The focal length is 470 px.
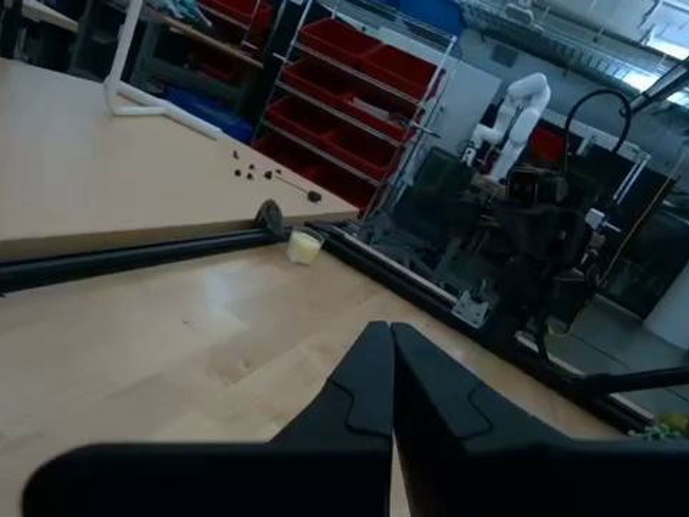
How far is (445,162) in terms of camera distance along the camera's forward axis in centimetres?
362.8

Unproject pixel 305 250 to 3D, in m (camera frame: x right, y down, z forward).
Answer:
(-0.058, -0.011, 0.688)

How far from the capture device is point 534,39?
4.454m

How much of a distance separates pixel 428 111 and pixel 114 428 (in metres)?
3.604

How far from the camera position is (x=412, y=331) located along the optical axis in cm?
9.8

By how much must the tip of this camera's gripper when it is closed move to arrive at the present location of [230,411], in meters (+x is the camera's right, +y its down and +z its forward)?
(-0.095, 0.093, 0.234)

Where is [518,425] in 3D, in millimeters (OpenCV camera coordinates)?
(23, 22, 61)

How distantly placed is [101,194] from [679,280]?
4914mm

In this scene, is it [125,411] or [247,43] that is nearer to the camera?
[125,411]

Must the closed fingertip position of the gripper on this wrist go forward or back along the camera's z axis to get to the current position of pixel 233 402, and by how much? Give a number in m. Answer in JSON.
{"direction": "forward", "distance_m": 0.244}

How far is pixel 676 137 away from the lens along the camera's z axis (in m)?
4.138

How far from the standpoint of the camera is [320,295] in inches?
24.65

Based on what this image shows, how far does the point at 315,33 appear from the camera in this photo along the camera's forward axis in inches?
141.48

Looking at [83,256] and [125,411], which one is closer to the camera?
[125,411]

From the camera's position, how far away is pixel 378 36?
3524 millimetres

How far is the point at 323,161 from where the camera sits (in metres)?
3.652

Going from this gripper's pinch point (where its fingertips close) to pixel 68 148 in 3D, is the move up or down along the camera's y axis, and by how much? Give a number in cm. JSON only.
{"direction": "up", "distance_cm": 18.3}

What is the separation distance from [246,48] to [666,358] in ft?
14.552

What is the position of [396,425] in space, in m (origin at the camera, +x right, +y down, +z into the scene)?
(0.010, 0.031, 0.087)

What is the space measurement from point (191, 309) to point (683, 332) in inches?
192.97

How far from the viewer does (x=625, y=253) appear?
428.1cm

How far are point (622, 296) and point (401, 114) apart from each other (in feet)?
8.953

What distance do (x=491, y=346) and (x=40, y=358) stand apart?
609mm

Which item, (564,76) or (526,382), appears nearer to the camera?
(526,382)

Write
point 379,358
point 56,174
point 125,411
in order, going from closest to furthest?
1. point 379,358
2. point 125,411
3. point 56,174

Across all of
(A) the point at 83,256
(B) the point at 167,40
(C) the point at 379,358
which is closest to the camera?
(C) the point at 379,358

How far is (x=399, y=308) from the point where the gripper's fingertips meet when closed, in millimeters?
619
